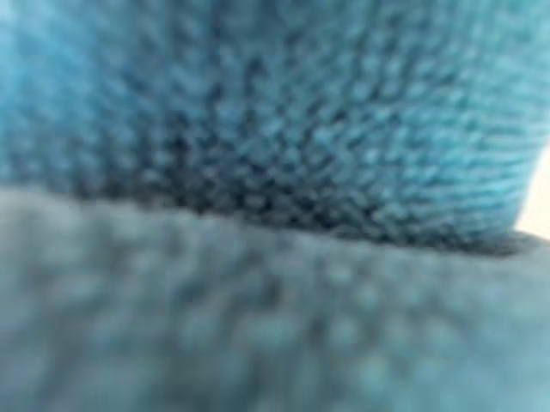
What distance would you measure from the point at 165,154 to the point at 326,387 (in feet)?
0.072

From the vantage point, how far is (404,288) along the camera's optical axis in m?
0.020

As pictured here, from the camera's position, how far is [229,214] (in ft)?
0.091

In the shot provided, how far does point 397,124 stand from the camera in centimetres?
2.3

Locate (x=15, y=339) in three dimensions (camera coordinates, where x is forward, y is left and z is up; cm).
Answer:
(1.6, 1.6, -0.8)

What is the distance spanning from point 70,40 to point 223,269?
0.071 feet

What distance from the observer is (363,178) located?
0.084 feet

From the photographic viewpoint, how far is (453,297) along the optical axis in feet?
0.063

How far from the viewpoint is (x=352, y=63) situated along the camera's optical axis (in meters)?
0.020

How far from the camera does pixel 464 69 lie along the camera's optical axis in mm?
22

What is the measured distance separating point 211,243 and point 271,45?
1.6 centimetres

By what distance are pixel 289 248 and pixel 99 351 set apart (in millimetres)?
15

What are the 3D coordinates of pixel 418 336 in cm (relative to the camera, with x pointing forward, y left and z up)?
(1.8, -1.0, -0.8)

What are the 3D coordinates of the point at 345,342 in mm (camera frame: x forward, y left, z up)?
(18, -5, -9)

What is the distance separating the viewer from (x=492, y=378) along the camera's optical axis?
0.016 metres

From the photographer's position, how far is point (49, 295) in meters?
0.017

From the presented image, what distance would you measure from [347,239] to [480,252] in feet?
0.044
